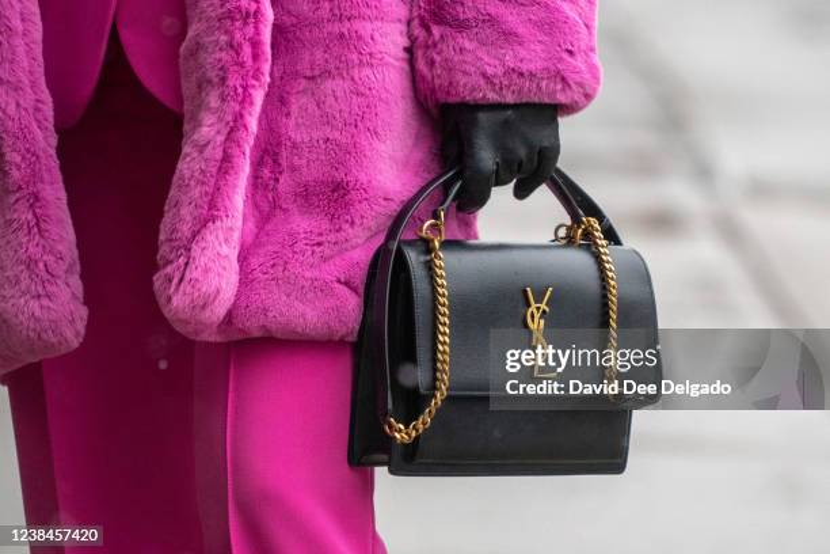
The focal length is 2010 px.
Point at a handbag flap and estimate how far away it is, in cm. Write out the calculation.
Location: (513, 322)
Endpoints: (402, 311), (657, 336)
Size in the image = √((657 − 402)² + (336 − 311)²) = 256 px
Physical size ≈ 21.6 cm
Depth = focal length × physical size ÷ size in the image = 2010 × 21.6 ÷ 256 = 169.6 cm
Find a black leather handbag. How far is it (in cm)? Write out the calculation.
Location: (476, 334)
Endpoints: (354, 389), (653, 307)
Size in the image = √((653 − 354)² + (389 − 307)²) = 310 px
Physical size ≈ 25.9 cm
Depth = focal length × physical size ÷ size in the image = 2010 × 25.9 ÷ 310 = 167.9 cm
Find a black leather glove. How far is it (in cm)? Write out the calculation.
Location: (499, 147)
Endpoints: (444, 155), (558, 139)
Size in the image = √((558 − 444)² + (155 − 139)²) = 115 px
Physical size ≈ 9.5 cm
Depth = focal length × physical size ÷ size in the image = 2010 × 9.5 ÷ 115 = 166.0 cm
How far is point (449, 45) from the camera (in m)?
1.663
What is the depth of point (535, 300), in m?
1.693
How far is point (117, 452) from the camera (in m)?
1.917
